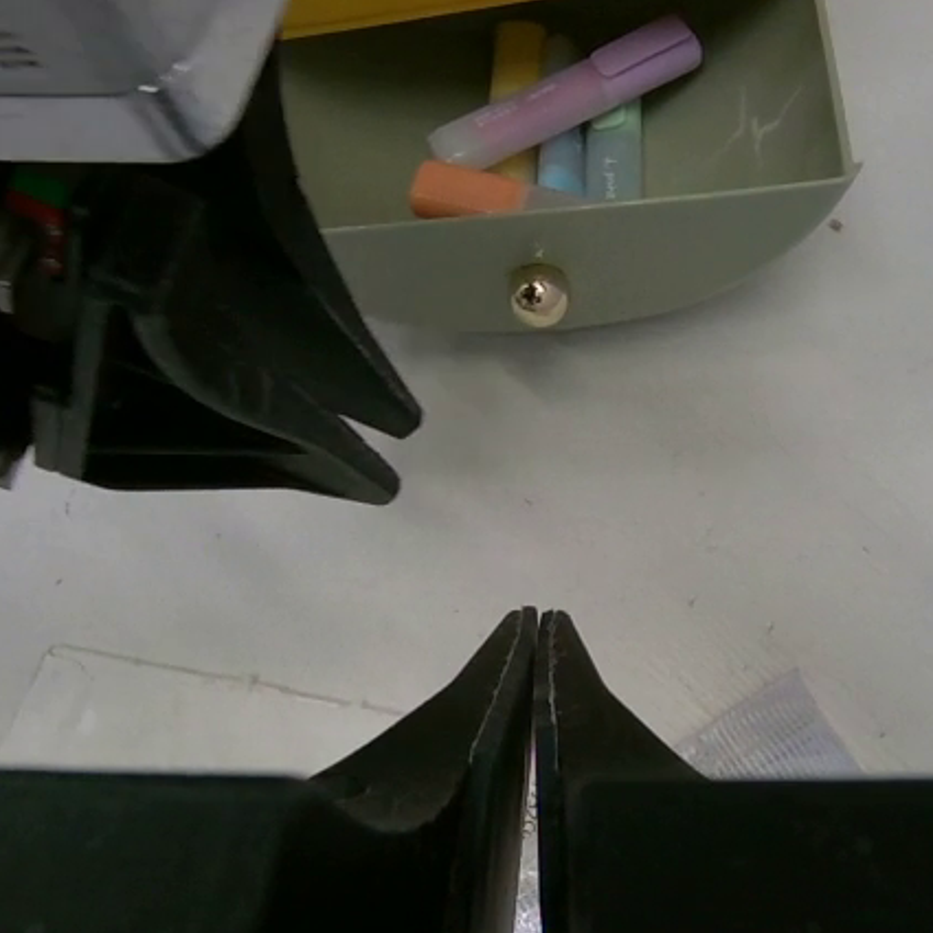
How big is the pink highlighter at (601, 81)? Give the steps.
Real size: about 11.5 cm
Endpoints: (440, 159), (695, 36)
Size in the image = sqrt((695 - 440)^2 + (159 - 36)^2) = 283 px
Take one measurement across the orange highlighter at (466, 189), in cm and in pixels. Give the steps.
Real size: about 5.4 cm
Endpoints: (411, 189), (552, 189)
Size in the image = 552 - 411 = 141 px
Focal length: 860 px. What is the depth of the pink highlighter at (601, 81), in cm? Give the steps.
Depth = focal length * real size / size in the image = 860 * 11.5 / 283 = 34.9 cm
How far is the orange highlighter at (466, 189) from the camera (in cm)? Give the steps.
Depth = focal length * real size / size in the image = 860 * 5.4 / 141 = 32.9 cm
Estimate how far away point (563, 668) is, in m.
0.115
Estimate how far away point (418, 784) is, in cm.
7.7
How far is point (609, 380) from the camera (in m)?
0.362
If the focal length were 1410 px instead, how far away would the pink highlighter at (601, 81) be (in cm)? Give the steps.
Depth = focal length * real size / size in the image = 1410 * 11.5 / 283 = 57.3 cm
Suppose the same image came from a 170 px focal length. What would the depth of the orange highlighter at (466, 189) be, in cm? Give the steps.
Depth = focal length * real size / size in the image = 170 * 5.4 / 141 = 6.5 cm
